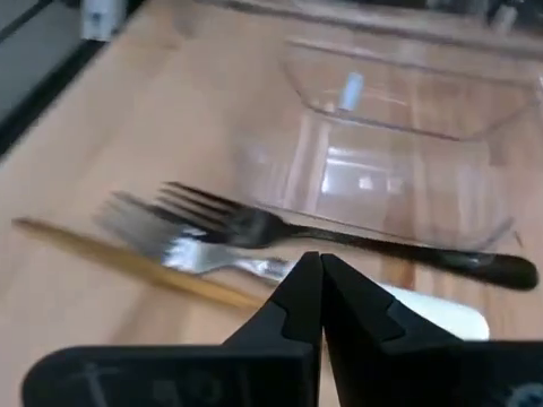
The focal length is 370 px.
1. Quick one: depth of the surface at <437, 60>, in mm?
roughly 270 mm
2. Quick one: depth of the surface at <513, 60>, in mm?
roughly 269 mm
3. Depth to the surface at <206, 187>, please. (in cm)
roughly 19.8 cm
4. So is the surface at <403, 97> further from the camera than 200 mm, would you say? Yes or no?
yes
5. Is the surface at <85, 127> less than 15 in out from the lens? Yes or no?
yes
